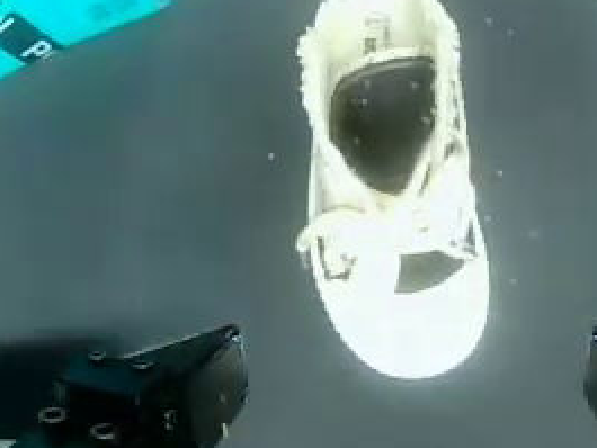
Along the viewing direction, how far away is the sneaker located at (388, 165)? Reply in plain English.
The depth at the sneaker located at (388, 165) is 0.245 m.

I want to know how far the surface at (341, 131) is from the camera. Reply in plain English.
The camera sees the surface at (341, 131) at a depth of 0.256 m.

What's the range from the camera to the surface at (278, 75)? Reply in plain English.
The range from the camera to the surface at (278, 75) is 0.338 m.

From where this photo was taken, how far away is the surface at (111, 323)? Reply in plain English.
The surface at (111, 323) lies at roughly 0.332 m from the camera.

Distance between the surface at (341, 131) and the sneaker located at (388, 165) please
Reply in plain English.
A string stretched from the surface at (341, 131) to the sneaker located at (388, 165) would measure 0.033 m.

